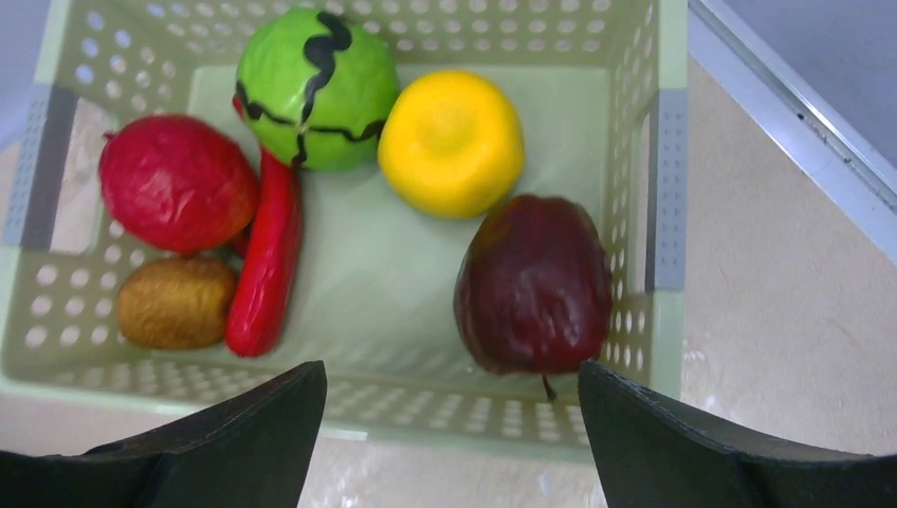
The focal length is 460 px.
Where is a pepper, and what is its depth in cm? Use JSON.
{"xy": [256, 316], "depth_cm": 23.9}
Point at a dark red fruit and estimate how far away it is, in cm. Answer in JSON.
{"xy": [533, 277], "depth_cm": 19.0}
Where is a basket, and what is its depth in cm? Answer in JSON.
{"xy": [584, 58], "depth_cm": 25.8}
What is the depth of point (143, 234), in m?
0.225
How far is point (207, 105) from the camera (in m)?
0.295
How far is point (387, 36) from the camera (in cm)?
25.1
